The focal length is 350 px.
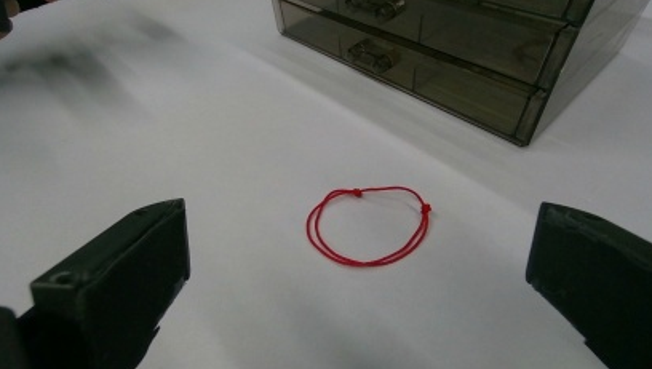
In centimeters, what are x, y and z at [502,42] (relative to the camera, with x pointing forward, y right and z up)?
(17.4, 8.9, 7.1)

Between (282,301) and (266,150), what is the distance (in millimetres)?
101

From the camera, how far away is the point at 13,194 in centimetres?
22.9

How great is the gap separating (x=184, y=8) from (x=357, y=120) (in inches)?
11.48

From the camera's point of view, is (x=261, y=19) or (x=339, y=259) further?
(x=261, y=19)

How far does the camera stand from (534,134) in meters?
0.19

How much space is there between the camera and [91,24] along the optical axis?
1.311 ft

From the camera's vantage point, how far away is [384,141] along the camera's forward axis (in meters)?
0.22

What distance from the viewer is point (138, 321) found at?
0.07 meters

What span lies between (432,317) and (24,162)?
0.959 feet

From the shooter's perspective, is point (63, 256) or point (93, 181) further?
point (93, 181)

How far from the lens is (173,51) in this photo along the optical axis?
328 millimetres

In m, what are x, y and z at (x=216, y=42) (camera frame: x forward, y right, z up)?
(0.329, -0.104, 0.136)

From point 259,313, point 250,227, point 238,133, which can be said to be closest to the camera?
point 259,313

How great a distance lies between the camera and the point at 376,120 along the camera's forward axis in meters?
0.23

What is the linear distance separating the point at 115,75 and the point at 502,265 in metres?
0.34

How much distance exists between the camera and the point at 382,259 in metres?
0.17
